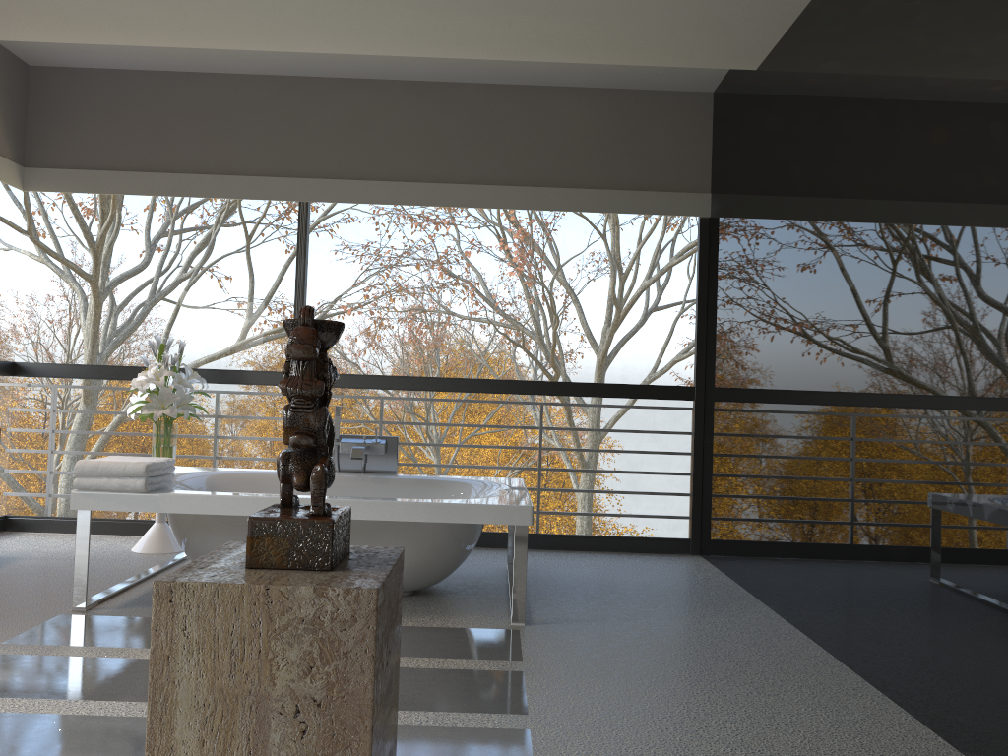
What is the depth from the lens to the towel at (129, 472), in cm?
381.3
